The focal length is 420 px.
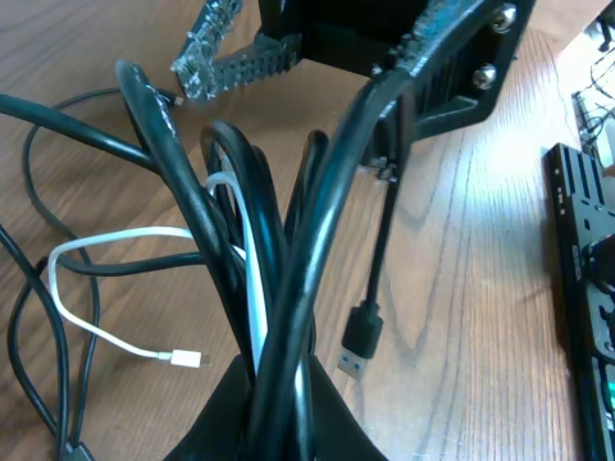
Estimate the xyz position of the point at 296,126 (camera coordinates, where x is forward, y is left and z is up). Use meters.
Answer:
(0.458, 0.013, 0.115)

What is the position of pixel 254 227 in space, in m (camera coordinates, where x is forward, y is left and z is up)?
(0.079, 0.010, 0.001)

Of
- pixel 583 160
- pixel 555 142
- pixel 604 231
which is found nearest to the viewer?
pixel 604 231

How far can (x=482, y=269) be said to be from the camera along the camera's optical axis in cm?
42.9

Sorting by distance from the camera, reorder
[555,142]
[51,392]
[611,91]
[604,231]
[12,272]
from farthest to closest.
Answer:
[611,91] → [555,142] → [604,231] → [12,272] → [51,392]

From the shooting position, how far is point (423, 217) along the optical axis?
17.46 inches

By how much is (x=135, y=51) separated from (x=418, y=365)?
42.6cm

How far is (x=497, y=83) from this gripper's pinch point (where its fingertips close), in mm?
133

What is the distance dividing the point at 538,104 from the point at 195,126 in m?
0.528

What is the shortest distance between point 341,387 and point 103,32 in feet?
1.443

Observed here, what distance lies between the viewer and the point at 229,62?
166 mm

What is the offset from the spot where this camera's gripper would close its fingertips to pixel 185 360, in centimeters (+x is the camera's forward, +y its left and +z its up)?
(19.5, 7.9, -5.9)

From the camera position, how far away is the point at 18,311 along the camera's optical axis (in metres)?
0.269

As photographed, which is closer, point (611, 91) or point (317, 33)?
point (317, 33)

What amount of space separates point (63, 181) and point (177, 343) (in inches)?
6.68

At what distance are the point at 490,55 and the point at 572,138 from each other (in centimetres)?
57.5

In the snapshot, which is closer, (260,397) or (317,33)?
(260,397)

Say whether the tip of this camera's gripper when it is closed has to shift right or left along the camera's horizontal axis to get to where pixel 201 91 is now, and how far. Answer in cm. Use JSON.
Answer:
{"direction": "left", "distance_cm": 3.2}

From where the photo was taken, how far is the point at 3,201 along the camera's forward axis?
0.306m

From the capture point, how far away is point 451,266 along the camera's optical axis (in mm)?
418

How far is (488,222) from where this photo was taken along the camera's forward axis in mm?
471

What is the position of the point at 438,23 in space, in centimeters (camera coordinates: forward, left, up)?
(12.1, -3.7, 5.9)

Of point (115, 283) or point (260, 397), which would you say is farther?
point (115, 283)

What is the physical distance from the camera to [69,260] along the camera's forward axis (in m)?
0.298

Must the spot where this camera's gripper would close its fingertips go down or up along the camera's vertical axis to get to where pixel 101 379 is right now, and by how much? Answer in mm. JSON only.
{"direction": "down", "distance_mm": 66}

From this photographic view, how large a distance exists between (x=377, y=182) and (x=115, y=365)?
304 millimetres

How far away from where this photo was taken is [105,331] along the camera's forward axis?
0.283m
